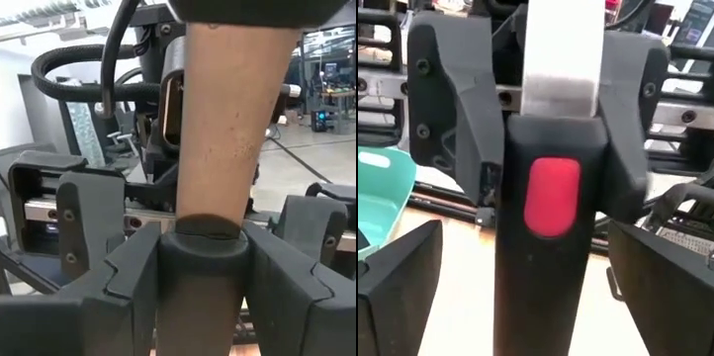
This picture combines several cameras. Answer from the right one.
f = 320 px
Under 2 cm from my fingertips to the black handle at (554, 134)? No.
